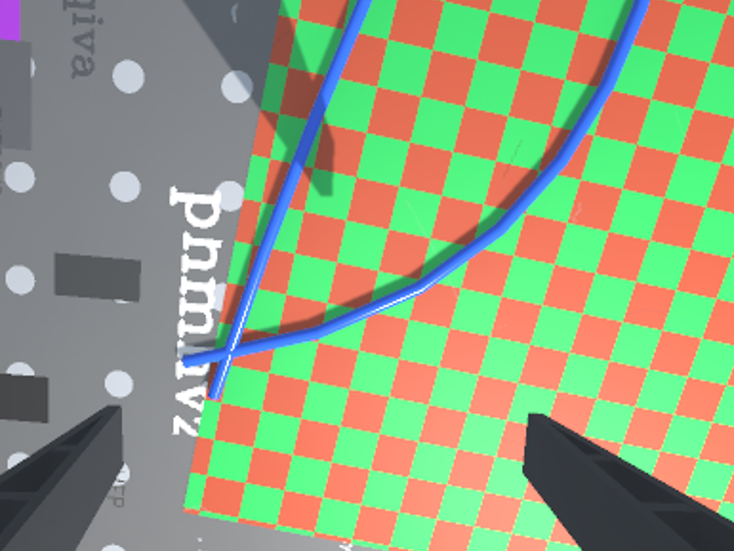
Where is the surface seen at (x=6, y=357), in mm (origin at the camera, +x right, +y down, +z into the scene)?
(-148, 34, 192)

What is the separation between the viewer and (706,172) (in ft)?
0.722

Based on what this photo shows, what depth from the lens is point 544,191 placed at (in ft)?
0.696

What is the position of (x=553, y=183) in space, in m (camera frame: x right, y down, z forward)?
(0.070, -0.036, 0.212)

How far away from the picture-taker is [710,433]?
24.3 centimetres

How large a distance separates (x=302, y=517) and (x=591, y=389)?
0.134m

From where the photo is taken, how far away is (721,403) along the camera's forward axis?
0.241 meters

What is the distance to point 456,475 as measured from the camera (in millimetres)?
230

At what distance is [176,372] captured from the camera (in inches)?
8.03

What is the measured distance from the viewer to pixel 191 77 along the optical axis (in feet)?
0.603

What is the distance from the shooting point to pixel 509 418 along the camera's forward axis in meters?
0.229

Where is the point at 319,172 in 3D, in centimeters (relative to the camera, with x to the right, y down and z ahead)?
(-1.9, -4.0, 19.7)

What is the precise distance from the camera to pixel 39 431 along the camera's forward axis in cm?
20.0
